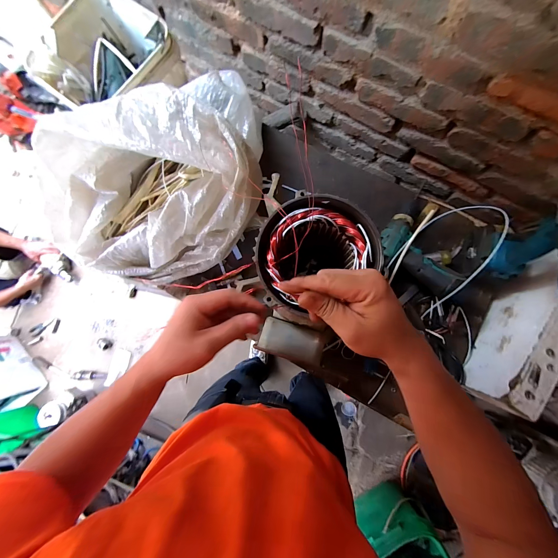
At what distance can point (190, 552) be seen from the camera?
0.198 m

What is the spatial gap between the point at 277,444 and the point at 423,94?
0.745 m

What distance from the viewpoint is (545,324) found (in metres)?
0.428

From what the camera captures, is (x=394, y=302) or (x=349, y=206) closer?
(x=394, y=302)

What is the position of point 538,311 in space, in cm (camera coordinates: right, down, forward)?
(46.2, 5.7, 45.3)

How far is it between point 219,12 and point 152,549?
98.9 centimetres

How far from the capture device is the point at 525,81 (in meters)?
0.457

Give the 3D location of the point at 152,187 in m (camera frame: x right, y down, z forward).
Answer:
(-0.255, -0.185, 0.515)

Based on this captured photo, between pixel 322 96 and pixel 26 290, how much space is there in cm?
187.7

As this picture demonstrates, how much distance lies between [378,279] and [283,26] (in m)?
0.701

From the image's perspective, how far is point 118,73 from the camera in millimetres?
541

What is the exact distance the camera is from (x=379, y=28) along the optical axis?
0.498 m

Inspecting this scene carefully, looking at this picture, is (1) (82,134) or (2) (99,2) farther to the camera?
(2) (99,2)

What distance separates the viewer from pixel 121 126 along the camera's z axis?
1.211 ft

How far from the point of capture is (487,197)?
0.717 meters

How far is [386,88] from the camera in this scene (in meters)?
0.594

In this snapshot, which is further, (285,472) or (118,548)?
(285,472)

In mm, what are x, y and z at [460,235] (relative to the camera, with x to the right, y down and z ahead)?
(404, -96, 567)

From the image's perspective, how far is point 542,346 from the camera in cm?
42.6

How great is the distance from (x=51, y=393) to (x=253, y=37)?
1978 mm

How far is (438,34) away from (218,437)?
0.759 meters

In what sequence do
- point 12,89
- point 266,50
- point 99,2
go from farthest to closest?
point 12,89
point 266,50
point 99,2

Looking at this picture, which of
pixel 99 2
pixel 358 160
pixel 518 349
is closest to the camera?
pixel 518 349
